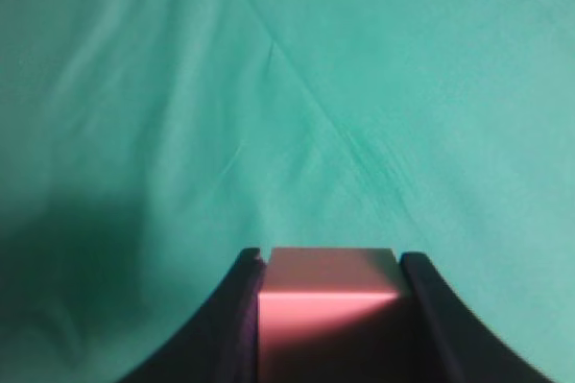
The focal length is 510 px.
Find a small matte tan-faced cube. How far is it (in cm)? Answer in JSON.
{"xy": [335, 305], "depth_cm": 10.3}
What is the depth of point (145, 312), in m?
0.342
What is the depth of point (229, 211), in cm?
35.8
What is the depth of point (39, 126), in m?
0.430
